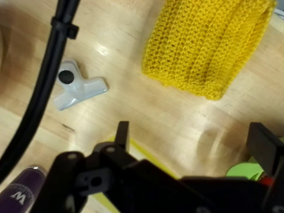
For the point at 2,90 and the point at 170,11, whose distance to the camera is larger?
point at 2,90

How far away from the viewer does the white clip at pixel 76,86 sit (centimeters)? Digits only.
33.2

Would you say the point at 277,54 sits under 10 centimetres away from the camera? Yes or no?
no

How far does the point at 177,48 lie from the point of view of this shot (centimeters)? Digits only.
30.3

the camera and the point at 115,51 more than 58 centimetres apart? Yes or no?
no

